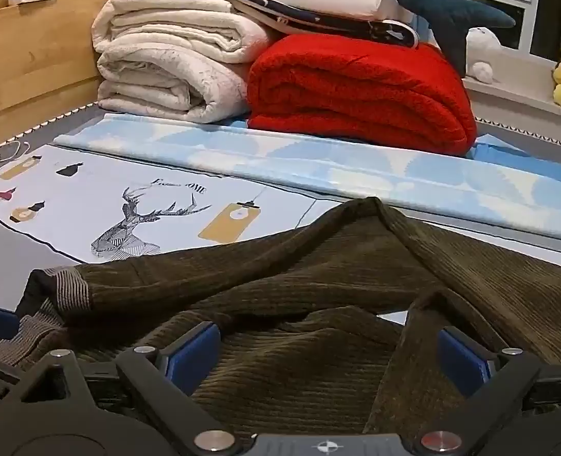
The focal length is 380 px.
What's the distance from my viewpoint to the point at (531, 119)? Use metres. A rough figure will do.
~1.09 metres
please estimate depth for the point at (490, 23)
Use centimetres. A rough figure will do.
~76 centimetres
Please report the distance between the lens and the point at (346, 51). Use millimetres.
~779 millimetres
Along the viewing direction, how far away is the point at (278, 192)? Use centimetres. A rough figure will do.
~65 centimetres
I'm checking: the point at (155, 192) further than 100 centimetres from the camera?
no
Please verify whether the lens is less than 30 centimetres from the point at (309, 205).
no
